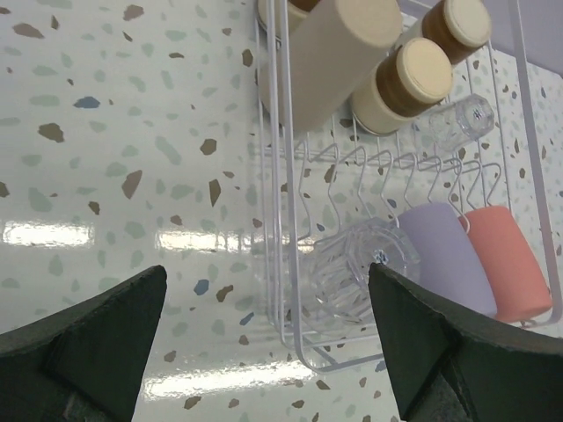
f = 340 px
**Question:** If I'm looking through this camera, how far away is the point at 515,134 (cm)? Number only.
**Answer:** 55.7

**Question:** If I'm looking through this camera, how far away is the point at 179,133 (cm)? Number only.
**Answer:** 32.7

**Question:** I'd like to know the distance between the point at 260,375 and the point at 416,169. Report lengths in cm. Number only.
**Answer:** 31.6

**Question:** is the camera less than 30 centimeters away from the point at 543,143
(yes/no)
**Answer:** No

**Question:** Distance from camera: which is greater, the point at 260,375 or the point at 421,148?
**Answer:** point at 421,148

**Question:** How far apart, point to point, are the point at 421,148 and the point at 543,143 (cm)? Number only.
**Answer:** 29.3

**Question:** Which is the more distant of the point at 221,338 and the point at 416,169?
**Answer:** point at 416,169

